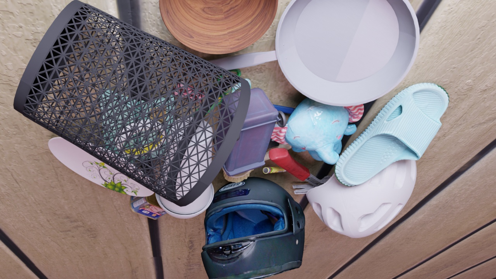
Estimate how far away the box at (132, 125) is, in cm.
68.9
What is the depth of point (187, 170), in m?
0.69
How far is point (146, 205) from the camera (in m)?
0.90
